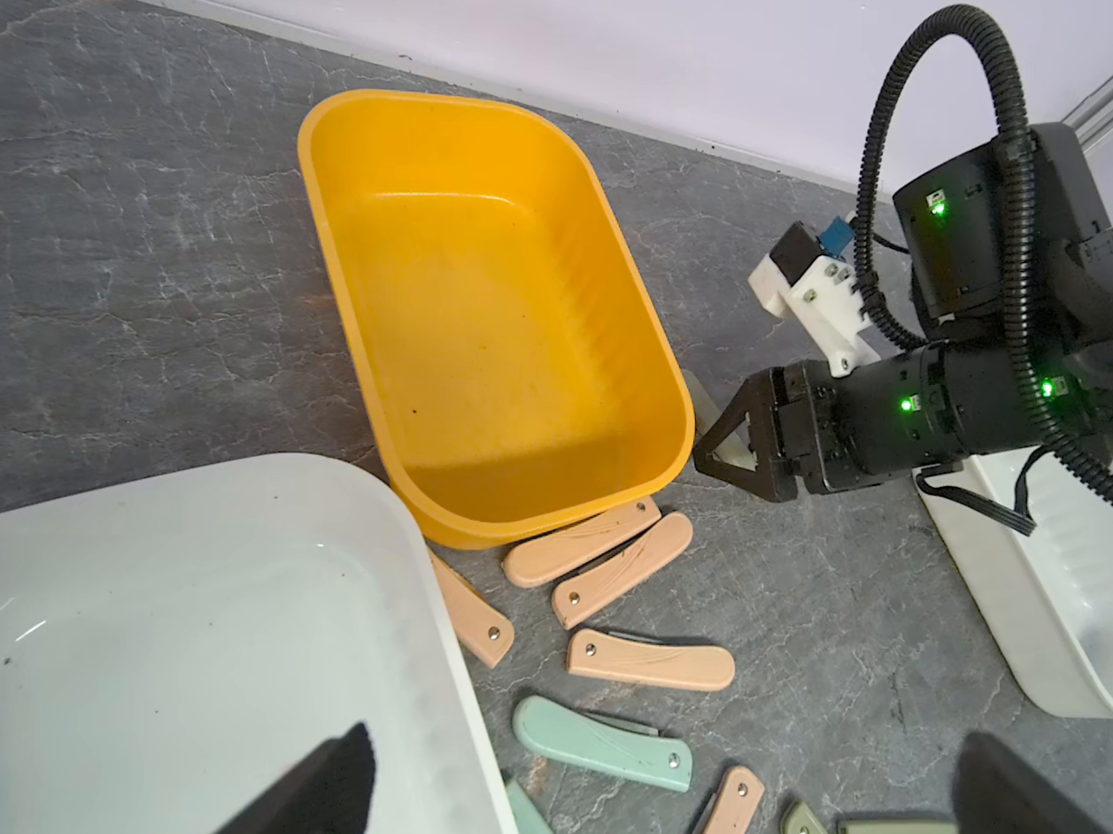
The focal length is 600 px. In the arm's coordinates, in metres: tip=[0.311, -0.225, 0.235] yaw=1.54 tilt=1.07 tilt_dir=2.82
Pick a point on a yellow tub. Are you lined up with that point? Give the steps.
Yellow tub: at (527, 399)
Where the gripper would land if lowered vertically: (420, 796)
Error right in the picture ≈ 0.027 m
Error up in the picture ≈ 0.196 m
Picture right, in the arm's axes = (cos(yaw), sin(yaw)) = (cos(1.54), sin(1.54)) = (0.031, 1.000)
Picture up, in the arm's axes = (-sin(yaw), cos(yaw)) = (-1.000, 0.031)
Move = error right · picture right + error up · picture up = 0.027 · (0.031, 1.000) + 0.196 · (-1.000, 0.031) = (-0.195, 0.033) m
Target = tip + move = (0.311, -0.225) + (-0.195, 0.033) = (0.116, -0.192) m
Length of the move = √((-0.195)² + 0.033²) = 0.198 m
Lined up (within 0.02 m)? 0.198 ≥ 0.02, so no
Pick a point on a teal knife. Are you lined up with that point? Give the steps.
Teal knife: at (610, 745)
Where the gripper would land if lowered vertically: (420, 796)
Error right in the picture ≈ 0.087 m
Error up in the picture ≈ 0.021 m
Picture right, in the arm's axes = (cos(yaw), sin(yaw)) = (cos(1.54), sin(1.54)) = (0.031, 1.000)
Picture up, in the arm's axes = (-sin(yaw), cos(yaw)) = (-1.000, 0.031)
Move = error right · picture right + error up · picture up = 0.087 · (0.031, 1.000) + 0.021 · (-1.000, 0.031) = (-0.018, 0.088) m
Target = tip + move = (0.311, -0.225) + (-0.018, 0.088) = (0.293, -0.137) m
Length of the move = √((-0.018)² + 0.088²) = 0.090 m
Lined up (within 0.02 m)? 0.090 ≥ 0.02, so no
